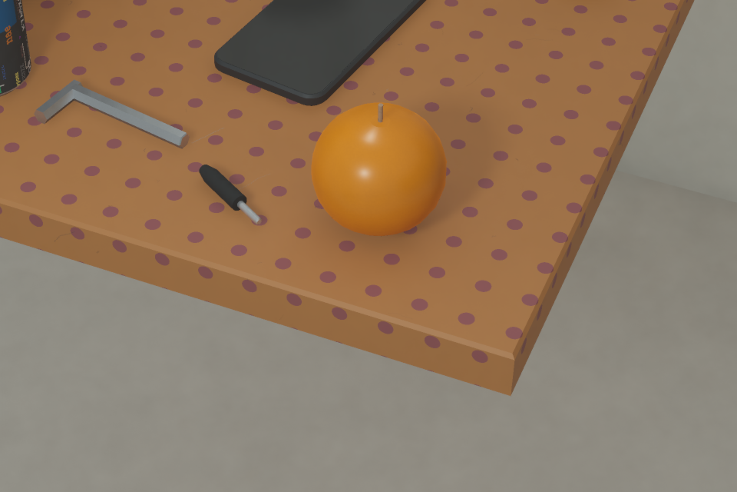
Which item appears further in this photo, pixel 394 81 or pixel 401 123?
pixel 394 81

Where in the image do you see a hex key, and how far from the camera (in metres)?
(110, 111), 0.938 metres

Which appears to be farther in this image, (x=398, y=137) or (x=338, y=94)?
(x=338, y=94)

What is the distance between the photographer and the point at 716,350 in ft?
5.675

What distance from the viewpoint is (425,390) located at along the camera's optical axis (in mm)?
1685

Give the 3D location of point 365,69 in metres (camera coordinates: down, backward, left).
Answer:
(-0.102, -0.979, 0.002)

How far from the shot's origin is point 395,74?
97.5 centimetres

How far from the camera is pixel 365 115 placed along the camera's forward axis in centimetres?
84.8

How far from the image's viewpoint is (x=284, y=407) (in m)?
1.666

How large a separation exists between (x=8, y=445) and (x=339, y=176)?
2.896 feet

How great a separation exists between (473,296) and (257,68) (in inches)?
8.20

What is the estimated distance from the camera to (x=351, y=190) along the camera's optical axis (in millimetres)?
836

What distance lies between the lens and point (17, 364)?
66.99 inches

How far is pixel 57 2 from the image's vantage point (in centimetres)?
102.2

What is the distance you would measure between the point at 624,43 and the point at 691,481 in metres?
0.712

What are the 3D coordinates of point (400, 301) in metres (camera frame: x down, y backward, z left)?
(0.028, -0.842, -0.016)

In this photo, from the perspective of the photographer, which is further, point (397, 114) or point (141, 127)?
point (141, 127)

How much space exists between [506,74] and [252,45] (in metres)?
0.148
